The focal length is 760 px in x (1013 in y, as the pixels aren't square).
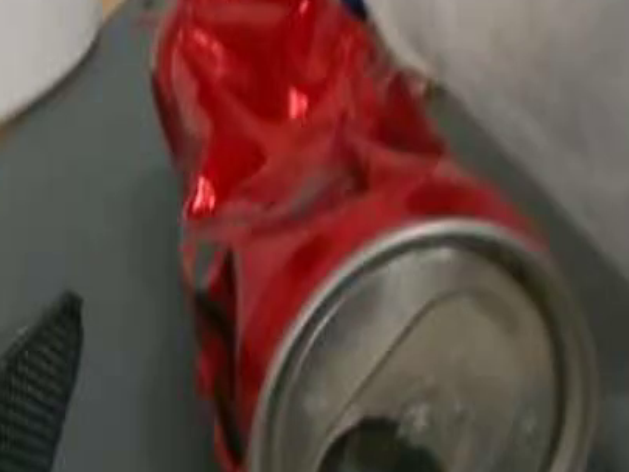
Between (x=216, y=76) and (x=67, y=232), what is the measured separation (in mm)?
86

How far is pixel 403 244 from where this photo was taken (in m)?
0.099

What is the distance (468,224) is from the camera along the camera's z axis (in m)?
0.101

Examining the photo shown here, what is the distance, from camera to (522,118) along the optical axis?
185 millimetres

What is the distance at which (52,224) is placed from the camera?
0.772 ft

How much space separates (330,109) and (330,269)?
0.211 ft

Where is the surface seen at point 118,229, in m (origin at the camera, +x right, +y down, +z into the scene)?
(-0.059, -0.001, 0.229)

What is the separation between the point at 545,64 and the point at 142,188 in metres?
0.131

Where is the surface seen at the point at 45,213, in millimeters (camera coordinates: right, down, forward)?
(-85, -5, 240)

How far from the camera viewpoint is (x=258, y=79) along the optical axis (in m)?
0.168

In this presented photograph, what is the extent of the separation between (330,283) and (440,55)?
5.36 inches

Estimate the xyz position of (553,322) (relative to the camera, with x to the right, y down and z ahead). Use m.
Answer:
(0.033, 0.009, 0.105)

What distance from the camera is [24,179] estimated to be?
25.8 cm

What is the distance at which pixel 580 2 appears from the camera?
0.165m

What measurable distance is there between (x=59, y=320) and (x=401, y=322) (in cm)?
5.2

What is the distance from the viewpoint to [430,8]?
218 millimetres

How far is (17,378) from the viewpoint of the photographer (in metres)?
0.101
